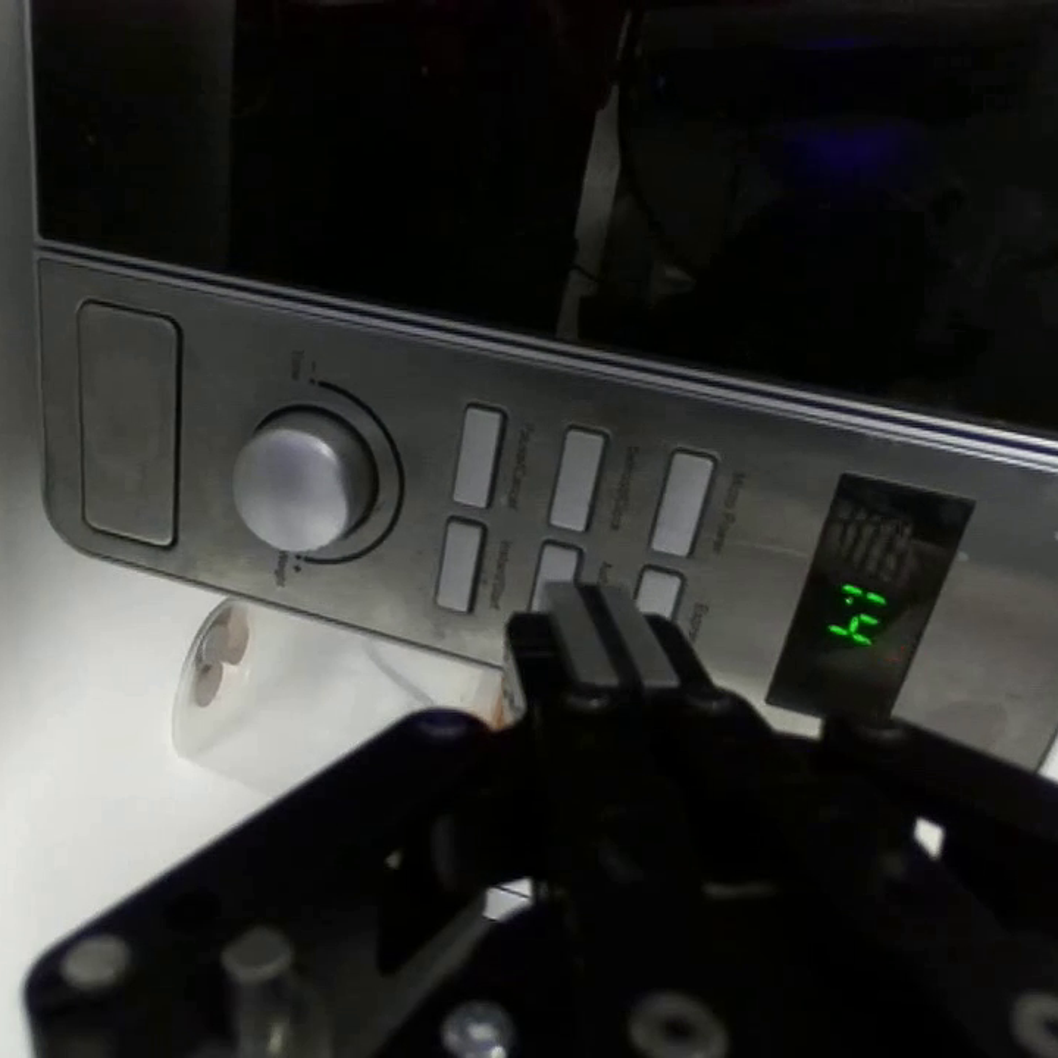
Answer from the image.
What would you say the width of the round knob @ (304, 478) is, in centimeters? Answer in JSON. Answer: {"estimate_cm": 3.3}
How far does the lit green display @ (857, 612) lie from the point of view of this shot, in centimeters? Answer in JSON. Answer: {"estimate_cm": 21.4}
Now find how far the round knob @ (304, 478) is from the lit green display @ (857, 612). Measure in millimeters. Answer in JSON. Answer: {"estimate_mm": 118}
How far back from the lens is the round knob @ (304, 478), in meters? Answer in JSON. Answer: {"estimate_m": 0.237}
